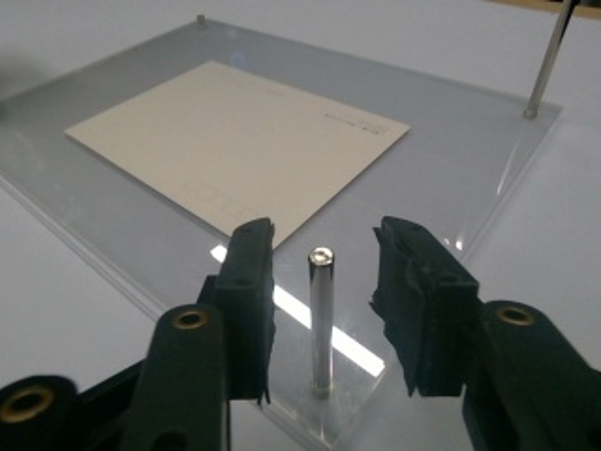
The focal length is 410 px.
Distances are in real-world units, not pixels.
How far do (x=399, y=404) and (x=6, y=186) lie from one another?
24.1 centimetres

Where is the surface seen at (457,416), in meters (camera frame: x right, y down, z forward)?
(0.052, 0.064, 0.137)

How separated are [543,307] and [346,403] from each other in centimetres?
9.0

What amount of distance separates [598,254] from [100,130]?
0.293m

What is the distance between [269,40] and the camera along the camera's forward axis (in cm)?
37.0

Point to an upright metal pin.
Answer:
(320, 318)

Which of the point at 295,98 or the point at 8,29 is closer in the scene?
the point at 295,98

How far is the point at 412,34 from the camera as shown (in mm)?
365

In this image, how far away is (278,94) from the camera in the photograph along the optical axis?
0.297 metres

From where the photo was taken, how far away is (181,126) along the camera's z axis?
0.271 meters

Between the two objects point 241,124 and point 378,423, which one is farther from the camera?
point 241,124

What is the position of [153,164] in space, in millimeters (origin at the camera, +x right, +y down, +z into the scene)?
(-88, -37, 242)

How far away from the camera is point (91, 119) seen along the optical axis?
11.19 inches

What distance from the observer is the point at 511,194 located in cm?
21.3

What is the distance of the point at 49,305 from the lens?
0.174m

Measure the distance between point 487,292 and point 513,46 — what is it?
0.263 metres

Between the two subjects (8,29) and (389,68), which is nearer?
(389,68)

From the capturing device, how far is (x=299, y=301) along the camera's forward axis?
0.171 metres
